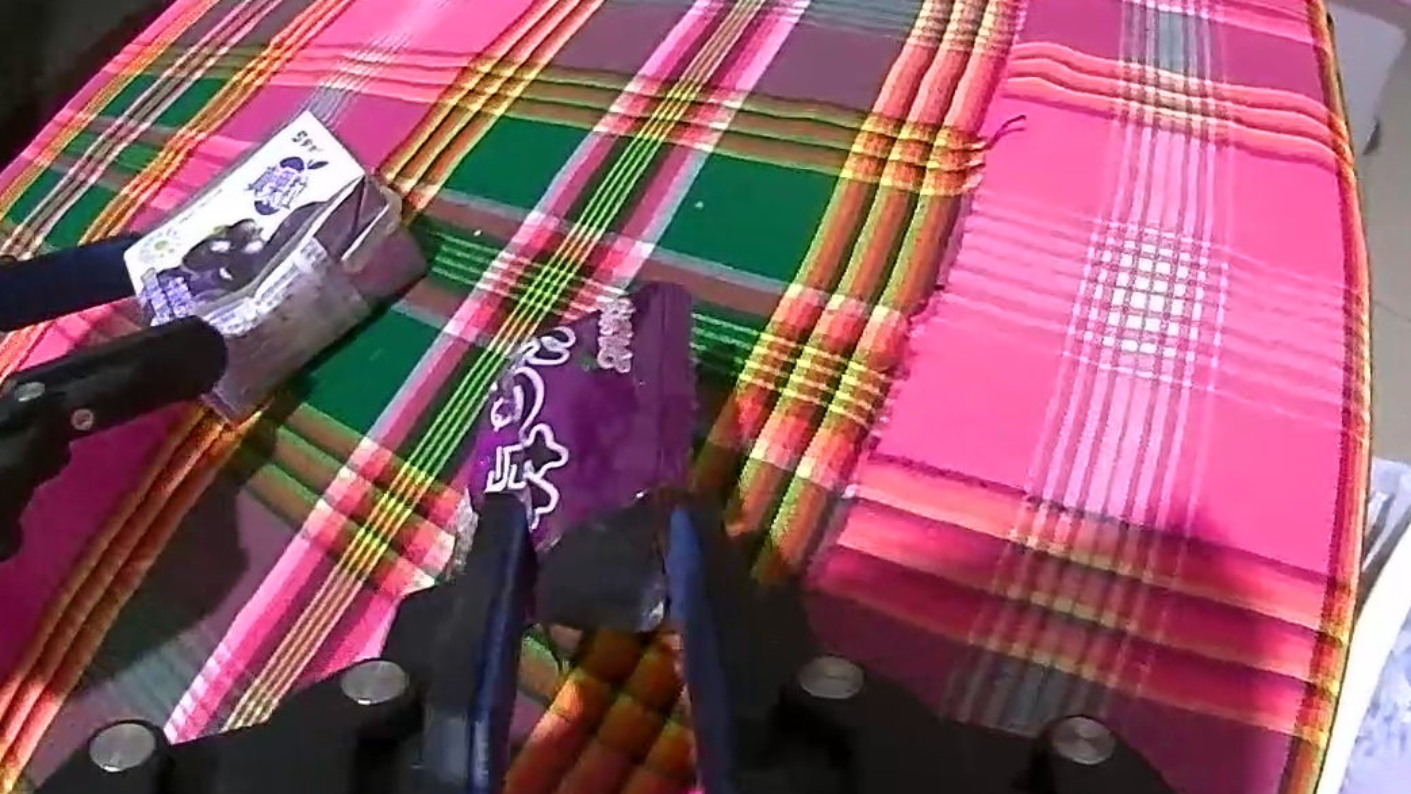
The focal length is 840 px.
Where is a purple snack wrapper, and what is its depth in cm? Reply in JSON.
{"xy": [585, 429], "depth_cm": 10.8}
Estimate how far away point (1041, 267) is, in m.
0.161
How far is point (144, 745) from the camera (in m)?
0.061
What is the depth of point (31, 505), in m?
0.217
